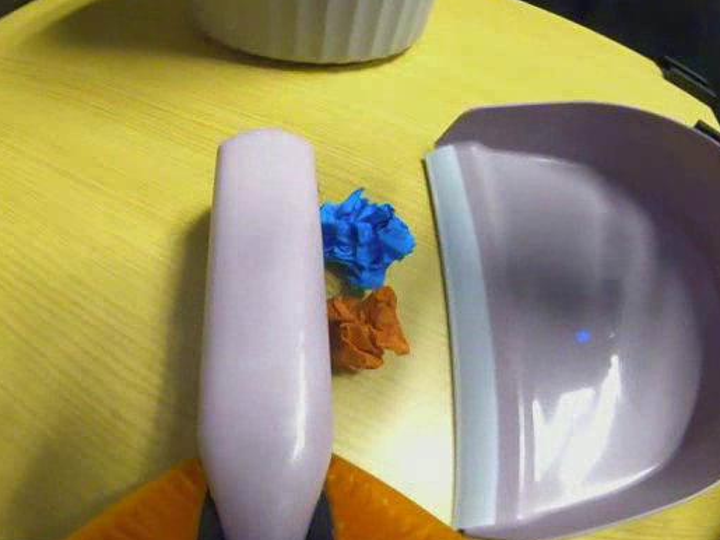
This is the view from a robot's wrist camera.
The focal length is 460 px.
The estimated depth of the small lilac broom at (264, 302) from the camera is 0.12 m.
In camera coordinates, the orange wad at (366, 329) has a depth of 0.16 m.
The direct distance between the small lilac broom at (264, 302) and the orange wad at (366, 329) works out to 0.05 m.
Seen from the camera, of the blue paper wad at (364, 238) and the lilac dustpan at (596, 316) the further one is the lilac dustpan.
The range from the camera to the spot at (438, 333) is 0.18 m.
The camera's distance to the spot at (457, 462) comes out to 0.16 m.
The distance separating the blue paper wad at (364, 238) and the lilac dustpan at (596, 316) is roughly 0.13 m.
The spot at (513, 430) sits 0.17 m from the camera.
